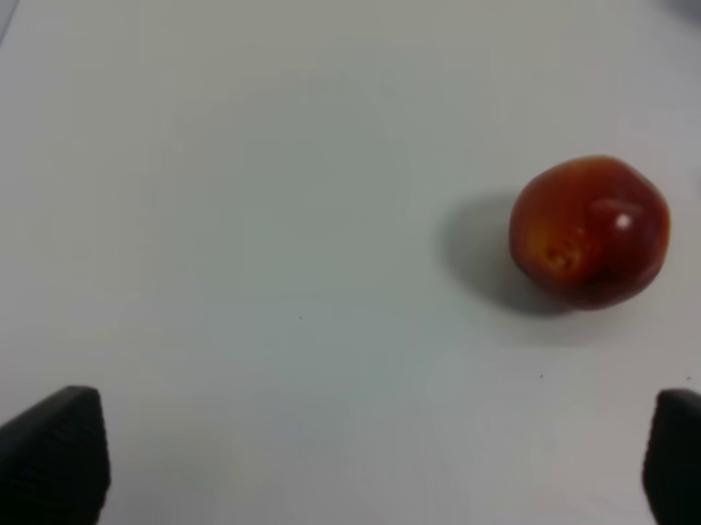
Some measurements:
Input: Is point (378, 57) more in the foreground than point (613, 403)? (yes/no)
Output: no
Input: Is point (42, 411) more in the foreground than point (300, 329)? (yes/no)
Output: yes
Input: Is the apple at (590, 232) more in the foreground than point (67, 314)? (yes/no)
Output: yes
